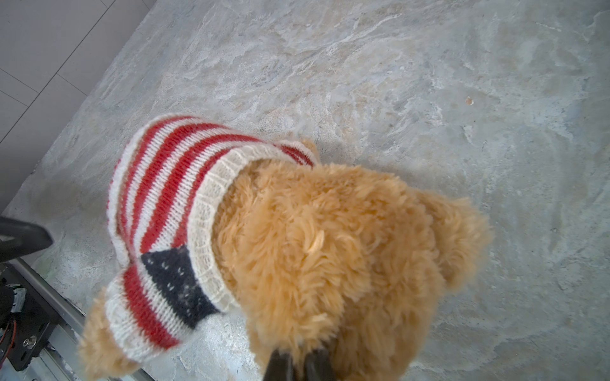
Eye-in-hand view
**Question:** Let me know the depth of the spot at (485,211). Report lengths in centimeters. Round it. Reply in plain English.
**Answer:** Approximately 21 cm.

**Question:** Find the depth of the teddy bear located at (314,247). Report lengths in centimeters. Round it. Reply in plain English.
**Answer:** 8 cm or so.

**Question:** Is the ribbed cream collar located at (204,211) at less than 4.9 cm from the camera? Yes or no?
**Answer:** no

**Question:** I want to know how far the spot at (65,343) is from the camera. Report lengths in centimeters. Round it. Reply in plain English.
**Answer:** 29 cm or so.

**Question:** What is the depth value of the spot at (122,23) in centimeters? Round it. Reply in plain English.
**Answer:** It's 60 cm away.

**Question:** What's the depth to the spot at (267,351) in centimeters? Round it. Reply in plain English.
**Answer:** The spot at (267,351) sits about 7 cm away.

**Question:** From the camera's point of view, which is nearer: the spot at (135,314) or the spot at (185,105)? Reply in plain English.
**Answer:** The spot at (135,314) is closer.

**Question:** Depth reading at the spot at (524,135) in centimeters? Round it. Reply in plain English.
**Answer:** I'd say 22 cm.

